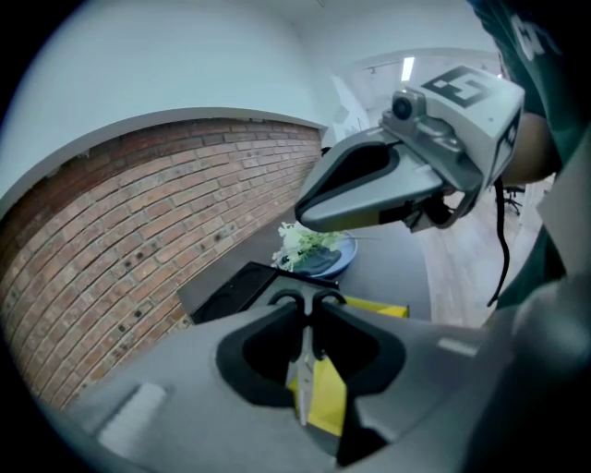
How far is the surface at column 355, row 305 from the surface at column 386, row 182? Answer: That's roughly 0.221 meters.
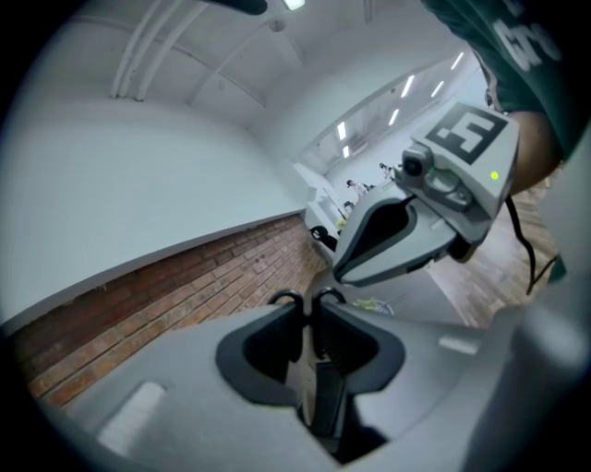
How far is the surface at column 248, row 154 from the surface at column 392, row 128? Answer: That's roughly 6.154 meters.
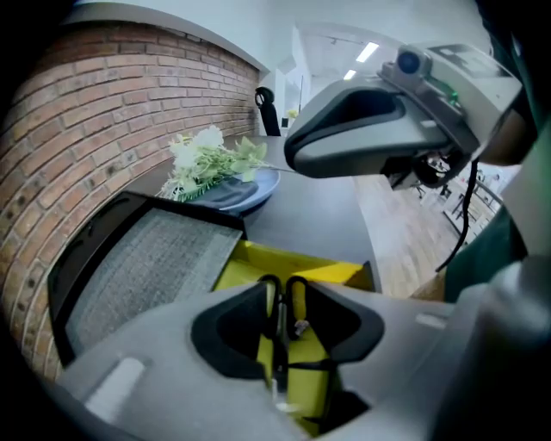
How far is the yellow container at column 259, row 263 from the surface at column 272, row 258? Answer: That's roughly 0.022 meters.
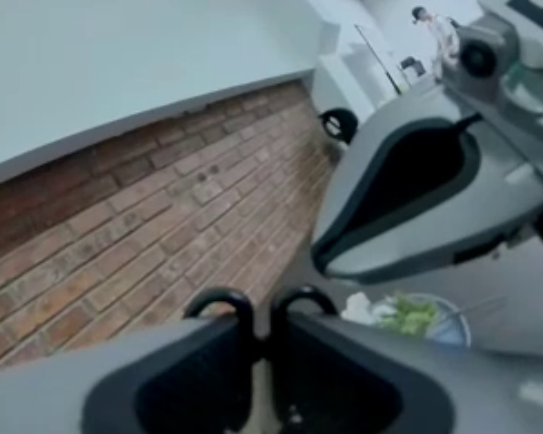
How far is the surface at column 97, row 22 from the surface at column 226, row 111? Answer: That's roughly 0.593 meters.
